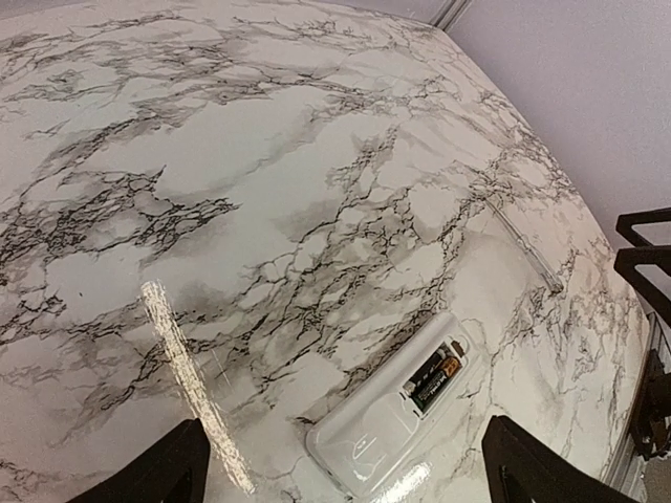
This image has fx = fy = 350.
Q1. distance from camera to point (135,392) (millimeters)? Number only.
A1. 145

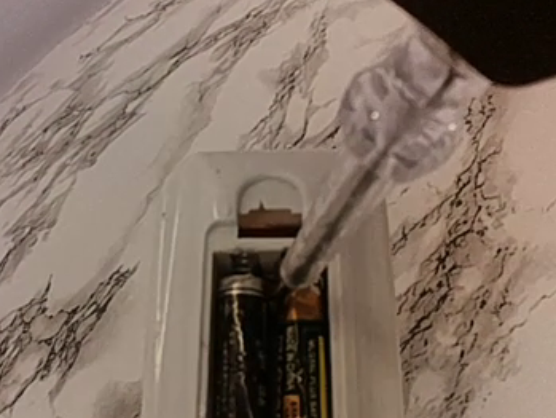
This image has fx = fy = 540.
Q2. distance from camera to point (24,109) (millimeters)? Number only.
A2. 417

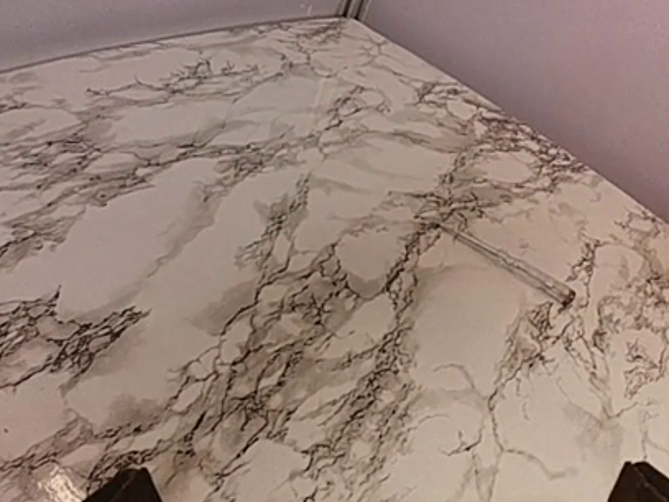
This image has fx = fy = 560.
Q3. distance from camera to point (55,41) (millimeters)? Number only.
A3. 510

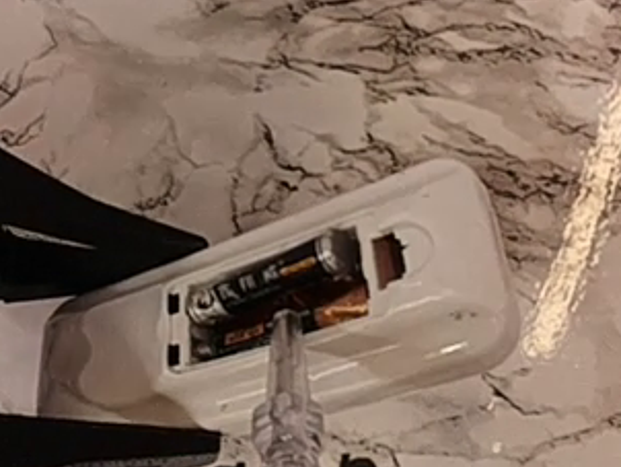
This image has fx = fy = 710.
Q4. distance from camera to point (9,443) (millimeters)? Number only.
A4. 135

